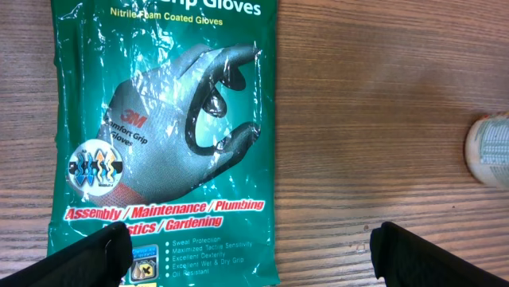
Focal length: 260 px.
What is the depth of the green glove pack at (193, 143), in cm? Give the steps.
Real span ~ 12.9 cm
Edges: (56, 143), (273, 143)
Apparent span = 273 - 56 = 217 px
Depth = focal length * real span / apparent span = 260 * 12.9 / 217 = 15.5 cm
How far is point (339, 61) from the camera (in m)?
0.200
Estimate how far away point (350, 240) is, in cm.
20.3
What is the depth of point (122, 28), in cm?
14.6
